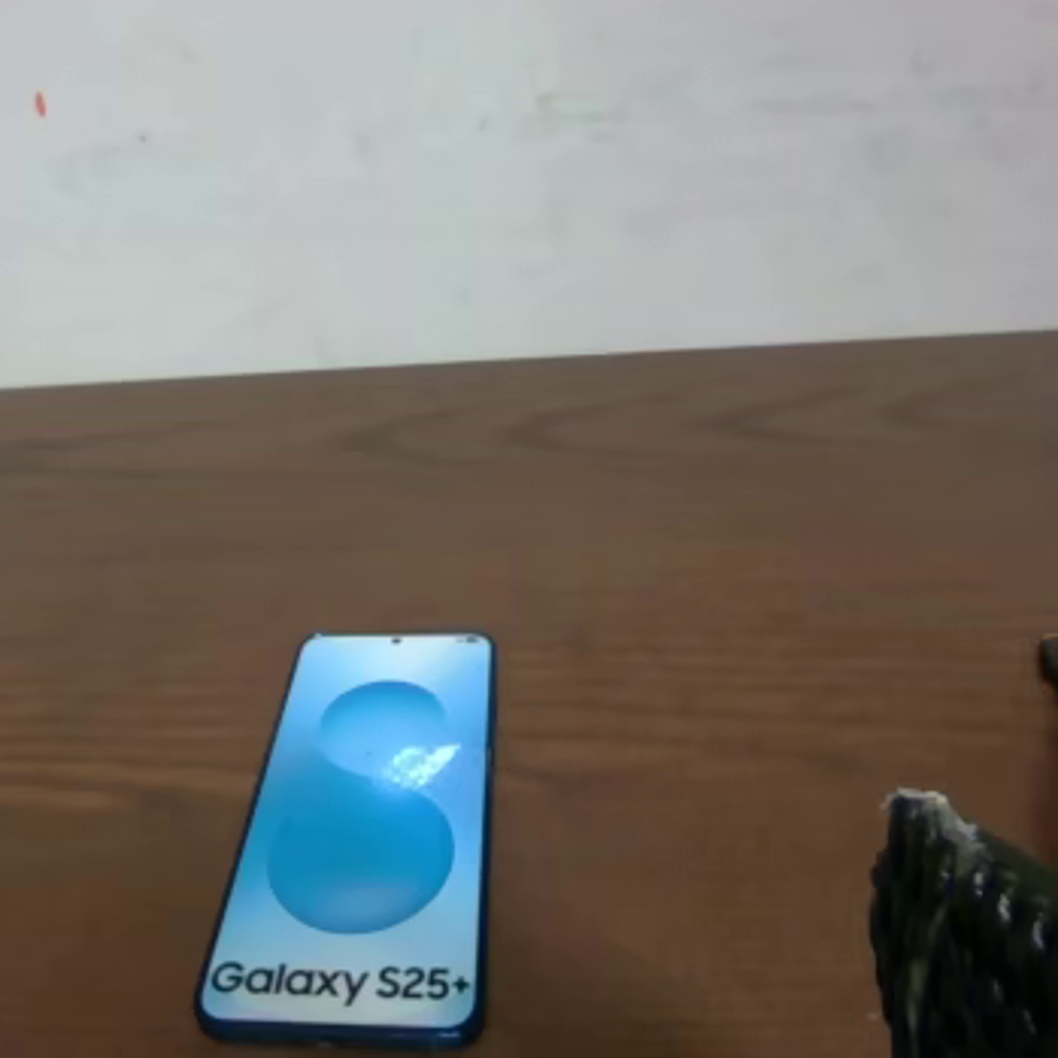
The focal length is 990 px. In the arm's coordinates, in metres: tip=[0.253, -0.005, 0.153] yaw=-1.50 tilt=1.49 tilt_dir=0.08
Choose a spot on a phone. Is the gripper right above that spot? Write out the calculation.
Phone: pixel (347, 941)
Where the gripper would land: below the picture
Gap right in the picture ~ -0.030 m
Gap up in the picture ~ 0.106 m
Picture right, in the arm's axes = (cos(yaw), sin(yaw)) = (cos(-1.50), sin(-1.50)) = (0.071, -0.997)
Picture up, in the arm's axes = (-sin(yaw), cos(yaw)) = (0.997, 0.071)
Move = gap right * picture right + gap up * picture up = -0.030 * (0.071, -0.997) + 0.106 * (0.997, 0.071) = (0.104, 0.037) m
New position = tip + move = (0.253, -0.005) + (0.104, 0.037) = (0.357, 0.032) m
Distance to move = sqrt(0.104**2 + 0.037**2) = 0.110 m
Lined up (within 0.02 m)? 0.110 >= 0.02, so no
